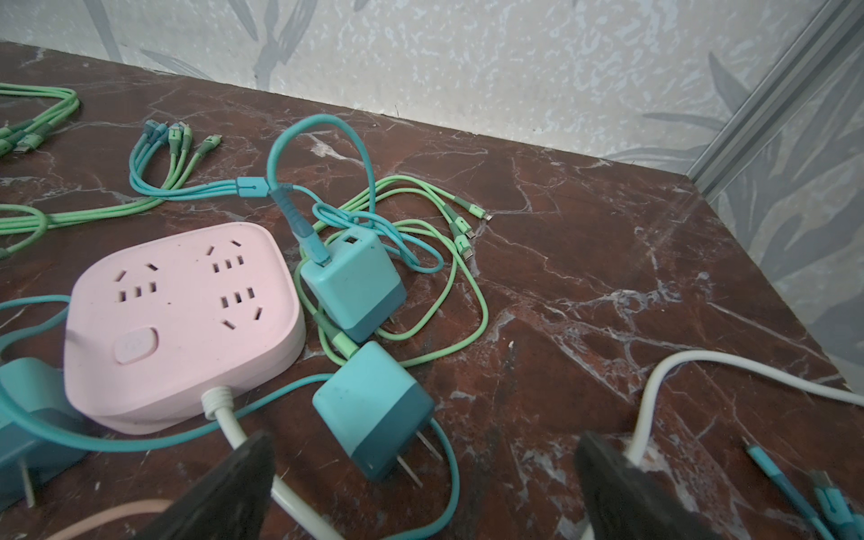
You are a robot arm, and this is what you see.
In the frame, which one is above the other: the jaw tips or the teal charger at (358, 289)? The teal charger at (358, 289).
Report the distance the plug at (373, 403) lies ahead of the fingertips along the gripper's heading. 37 millimeters.
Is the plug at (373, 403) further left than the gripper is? Yes.
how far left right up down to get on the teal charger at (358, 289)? Left by 31 millimeters; up by 9 millimeters.
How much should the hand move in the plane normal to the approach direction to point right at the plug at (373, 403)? Left by 20 millimeters; down by 25 millimeters.
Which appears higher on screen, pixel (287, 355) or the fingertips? Pixel (287, 355).
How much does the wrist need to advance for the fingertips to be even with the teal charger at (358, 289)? 75 millimeters.
